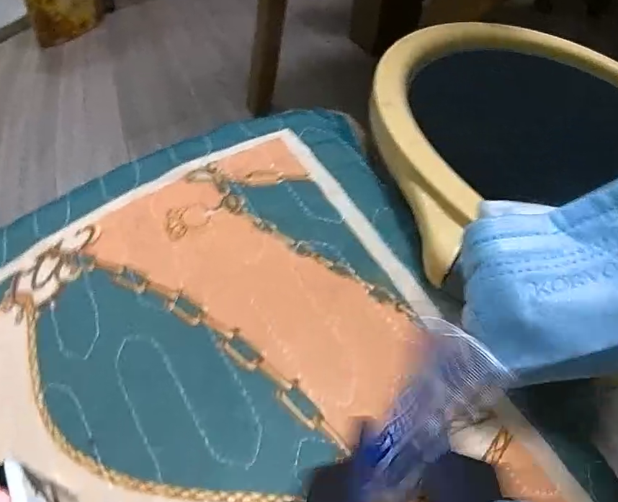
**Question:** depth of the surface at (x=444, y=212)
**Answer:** 14.9 cm

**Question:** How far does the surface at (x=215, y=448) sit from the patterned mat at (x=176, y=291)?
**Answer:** 6.1 cm

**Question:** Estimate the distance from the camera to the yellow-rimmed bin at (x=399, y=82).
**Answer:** 19.8 cm

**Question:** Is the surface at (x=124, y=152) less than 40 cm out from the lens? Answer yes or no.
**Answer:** no

